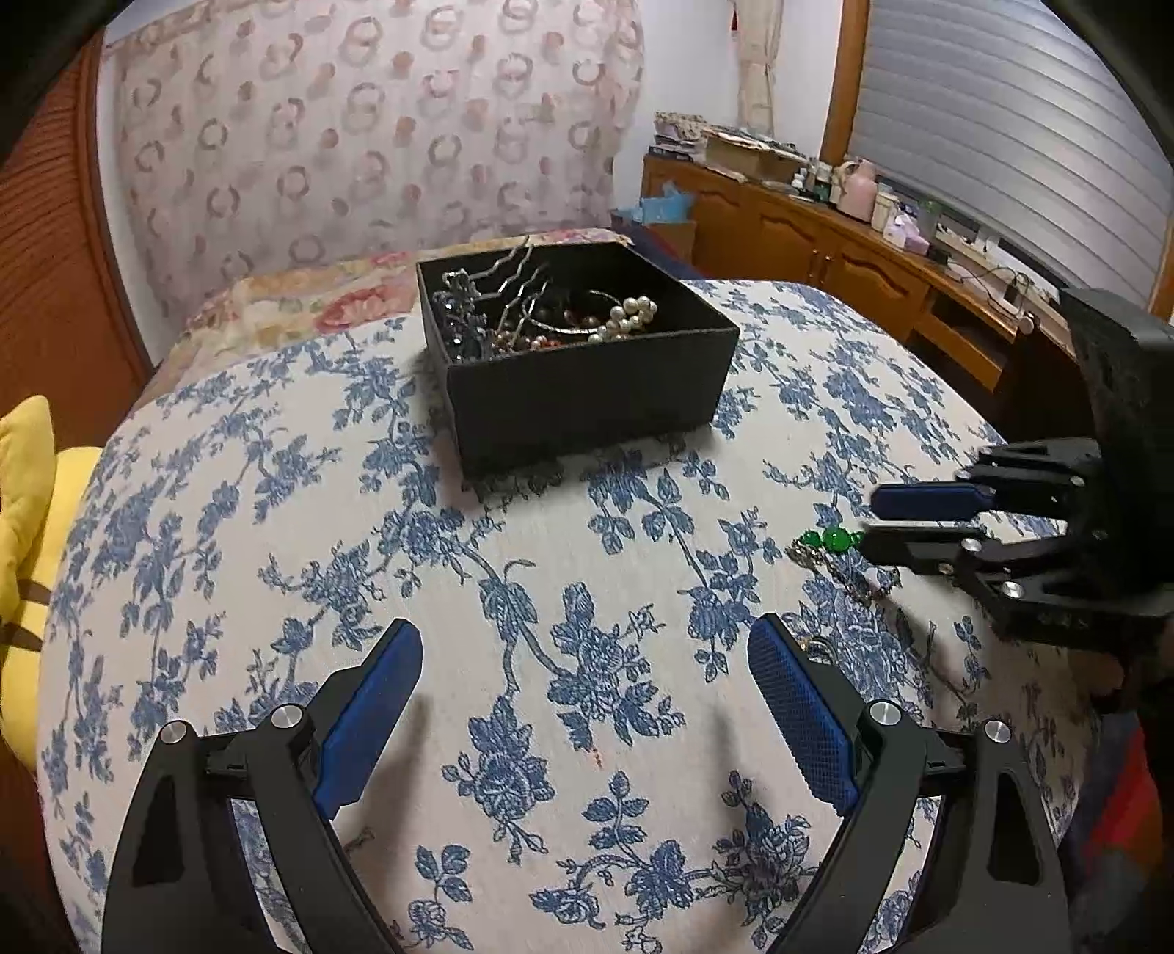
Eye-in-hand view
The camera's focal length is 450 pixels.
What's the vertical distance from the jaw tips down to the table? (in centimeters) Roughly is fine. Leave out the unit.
2
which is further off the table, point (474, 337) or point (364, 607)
point (474, 337)
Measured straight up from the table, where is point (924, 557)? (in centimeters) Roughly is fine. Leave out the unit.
3
